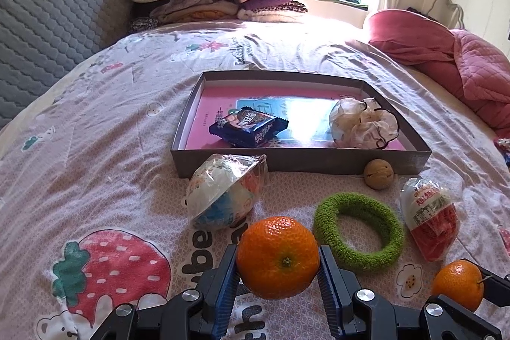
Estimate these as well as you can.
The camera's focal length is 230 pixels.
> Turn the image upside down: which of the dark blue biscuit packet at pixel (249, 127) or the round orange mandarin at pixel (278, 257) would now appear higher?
the round orange mandarin
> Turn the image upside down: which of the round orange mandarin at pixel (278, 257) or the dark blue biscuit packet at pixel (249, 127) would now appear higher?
the round orange mandarin
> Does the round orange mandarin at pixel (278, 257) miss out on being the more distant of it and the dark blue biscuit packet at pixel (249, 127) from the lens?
yes
